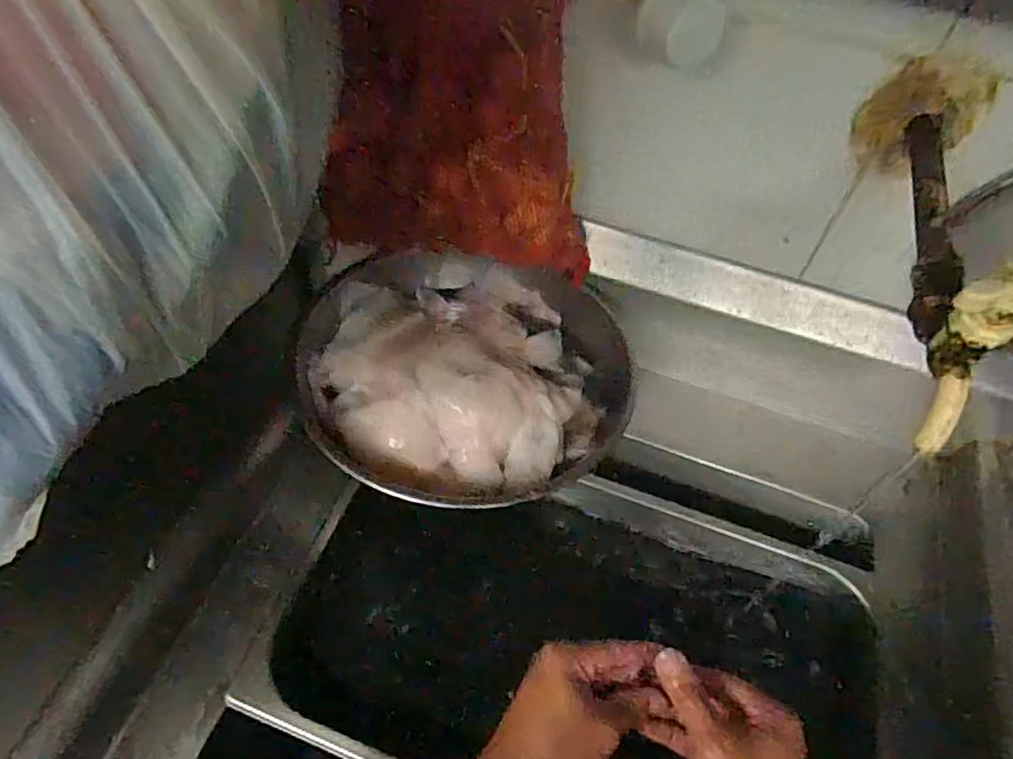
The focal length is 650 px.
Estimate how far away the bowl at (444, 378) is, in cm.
64.6
